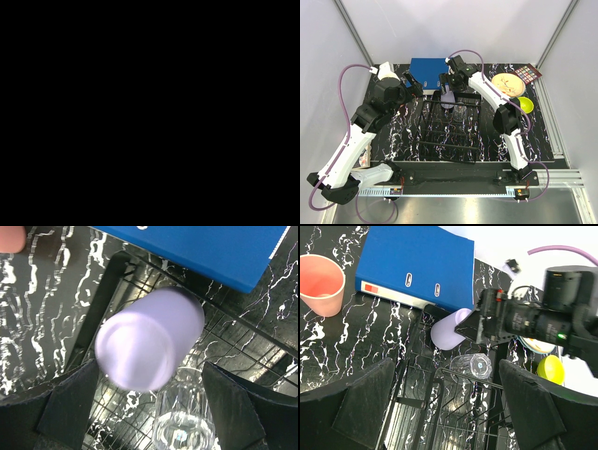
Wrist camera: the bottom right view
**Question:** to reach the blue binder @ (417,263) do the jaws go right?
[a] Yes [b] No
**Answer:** b

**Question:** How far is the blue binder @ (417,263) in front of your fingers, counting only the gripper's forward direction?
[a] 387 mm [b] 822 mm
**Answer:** a

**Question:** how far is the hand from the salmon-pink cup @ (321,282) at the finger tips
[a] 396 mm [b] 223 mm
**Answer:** a

